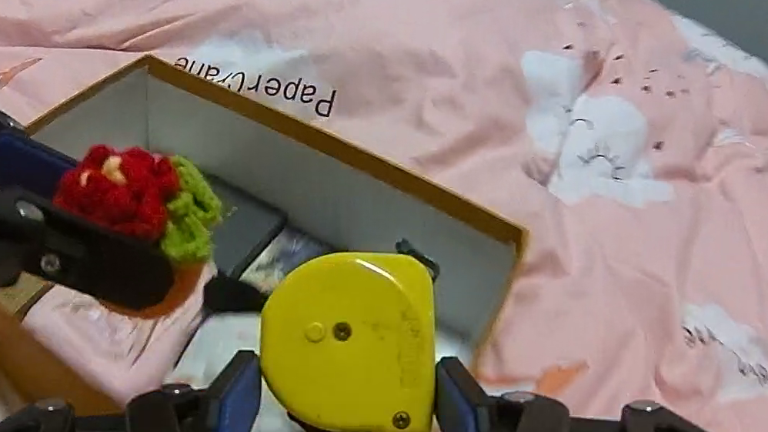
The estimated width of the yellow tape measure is 45 millimetres.
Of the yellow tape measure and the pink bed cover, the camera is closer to the yellow tape measure.
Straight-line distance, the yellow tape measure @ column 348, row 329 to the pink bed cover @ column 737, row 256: 503 millimetres.
